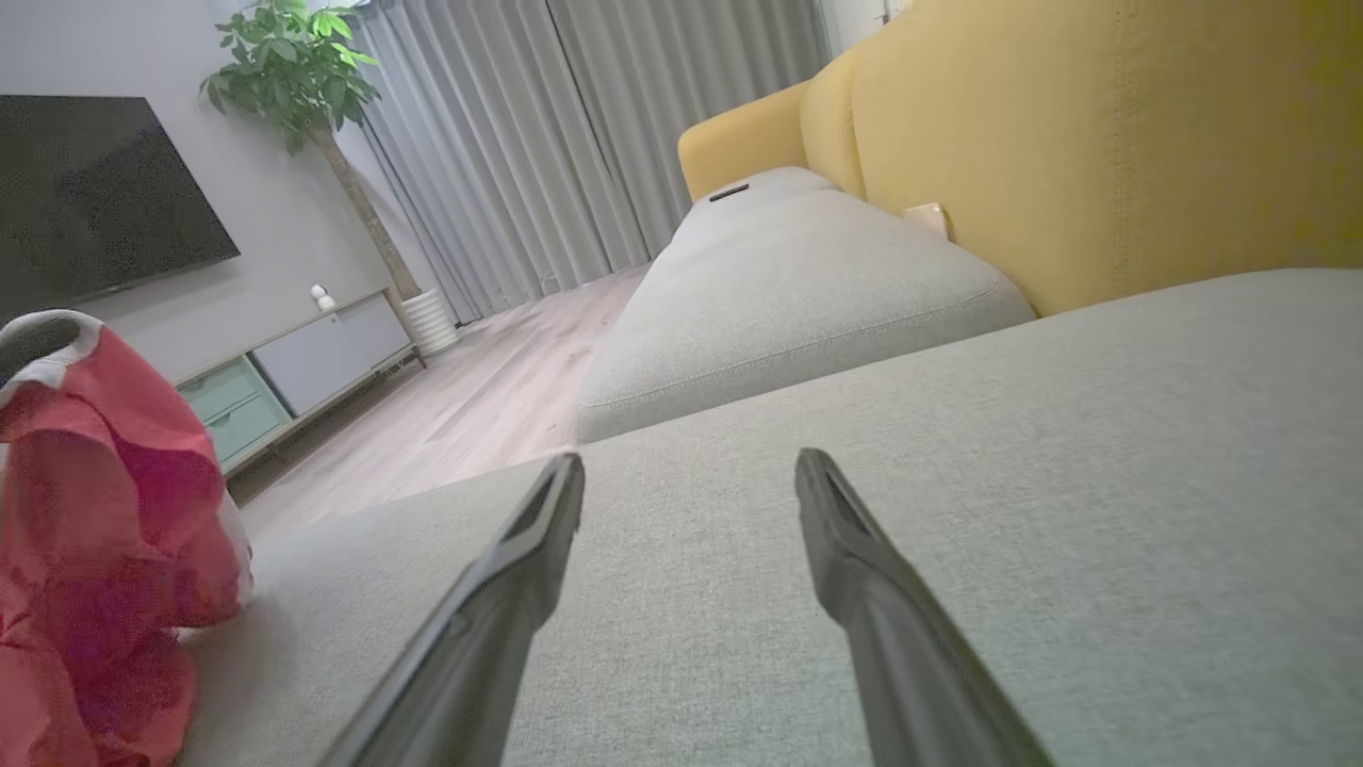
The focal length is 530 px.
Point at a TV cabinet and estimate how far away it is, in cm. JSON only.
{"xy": [308, 357], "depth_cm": 232.5}
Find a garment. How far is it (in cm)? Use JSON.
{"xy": [96, 510], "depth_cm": 21.7}
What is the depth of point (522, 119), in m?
3.395
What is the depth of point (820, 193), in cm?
135.5
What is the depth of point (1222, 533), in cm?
18.0
